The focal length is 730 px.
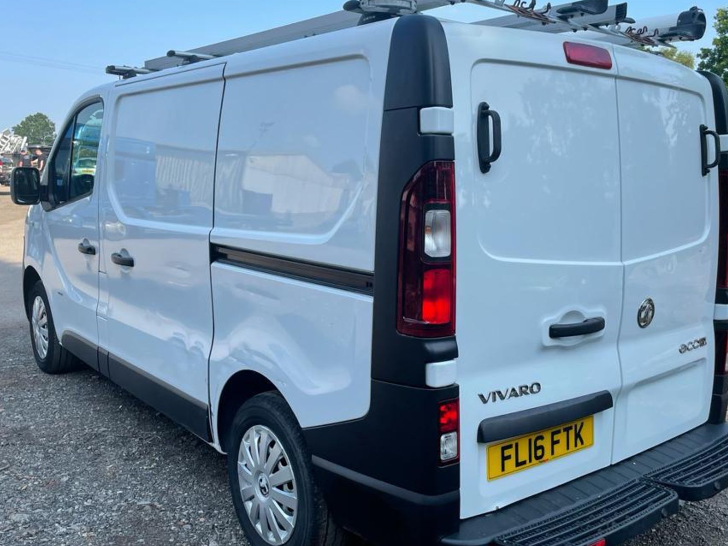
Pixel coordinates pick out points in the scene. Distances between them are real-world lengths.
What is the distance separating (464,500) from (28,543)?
2.13m

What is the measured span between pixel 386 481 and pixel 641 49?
8.82 ft

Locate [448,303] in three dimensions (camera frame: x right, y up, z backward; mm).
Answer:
(274, -99, -2368)

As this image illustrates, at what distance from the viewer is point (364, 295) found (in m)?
2.49

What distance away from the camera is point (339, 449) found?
8.64ft

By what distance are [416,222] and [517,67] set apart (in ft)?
2.28

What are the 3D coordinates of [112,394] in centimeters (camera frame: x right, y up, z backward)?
(-184, -89, -538)

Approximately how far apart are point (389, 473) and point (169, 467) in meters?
2.08

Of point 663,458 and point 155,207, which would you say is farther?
point 155,207

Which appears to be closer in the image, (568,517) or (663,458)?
(568,517)

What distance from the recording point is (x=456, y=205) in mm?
2370

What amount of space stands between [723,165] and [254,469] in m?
2.53

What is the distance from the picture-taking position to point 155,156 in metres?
3.90

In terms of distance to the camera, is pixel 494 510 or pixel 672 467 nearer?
pixel 494 510

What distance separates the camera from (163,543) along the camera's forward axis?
335 cm

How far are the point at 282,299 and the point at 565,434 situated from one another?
121 centimetres

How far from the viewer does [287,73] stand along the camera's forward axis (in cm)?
291

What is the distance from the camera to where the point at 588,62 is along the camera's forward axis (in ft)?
8.95

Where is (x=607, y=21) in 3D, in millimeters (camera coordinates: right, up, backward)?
(1048, 1084, -3117)

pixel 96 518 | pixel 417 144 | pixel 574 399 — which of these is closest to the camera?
pixel 417 144

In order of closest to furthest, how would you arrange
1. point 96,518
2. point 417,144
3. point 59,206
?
point 417,144, point 96,518, point 59,206

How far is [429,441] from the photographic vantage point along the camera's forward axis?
235cm

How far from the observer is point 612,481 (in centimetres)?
286
